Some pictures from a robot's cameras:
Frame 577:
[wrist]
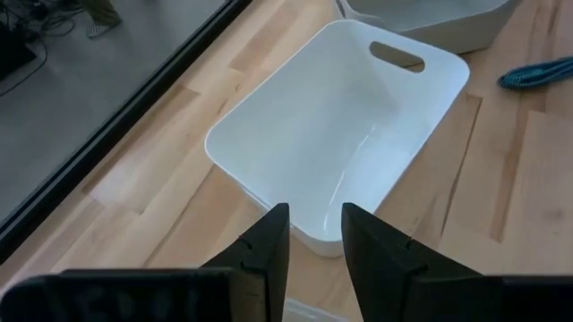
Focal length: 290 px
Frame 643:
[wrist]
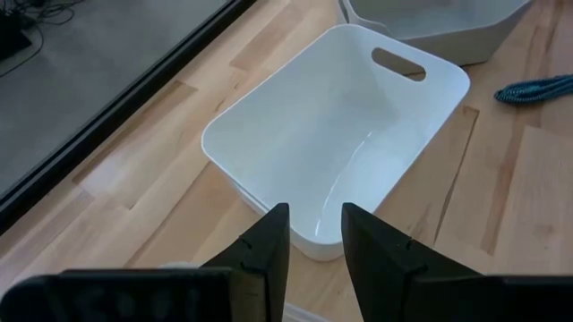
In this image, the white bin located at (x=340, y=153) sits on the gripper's right.
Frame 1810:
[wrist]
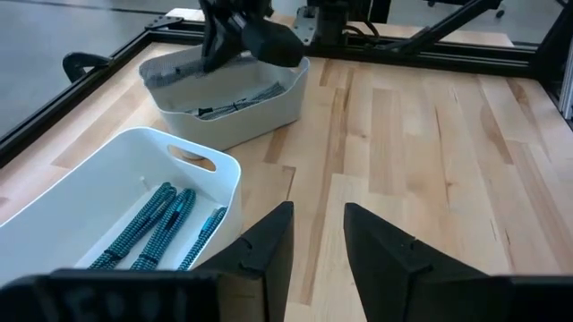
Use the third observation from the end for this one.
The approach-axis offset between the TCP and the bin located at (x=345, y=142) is 20.0cm.
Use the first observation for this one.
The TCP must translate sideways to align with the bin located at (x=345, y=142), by 4.8cm to the right.
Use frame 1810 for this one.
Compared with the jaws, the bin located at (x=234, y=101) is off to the left.
